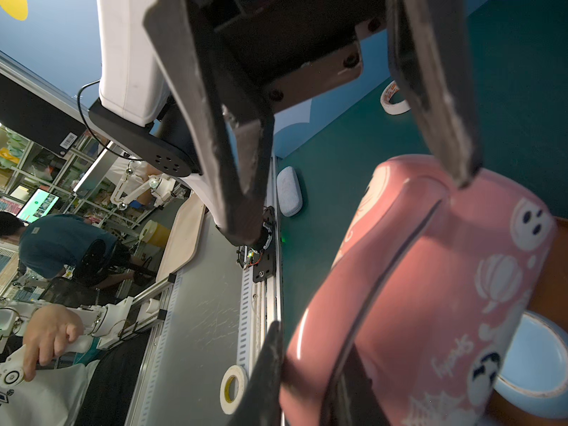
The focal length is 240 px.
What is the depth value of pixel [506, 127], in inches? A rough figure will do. Roughly 14 in.
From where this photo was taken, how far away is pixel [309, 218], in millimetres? Close to 582 mm.
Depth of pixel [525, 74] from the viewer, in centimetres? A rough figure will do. About 37 cm.
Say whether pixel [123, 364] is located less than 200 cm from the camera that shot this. yes
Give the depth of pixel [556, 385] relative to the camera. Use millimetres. Its depth is about 174 mm.
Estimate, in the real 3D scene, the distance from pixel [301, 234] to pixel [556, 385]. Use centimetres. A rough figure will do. About 44 cm.
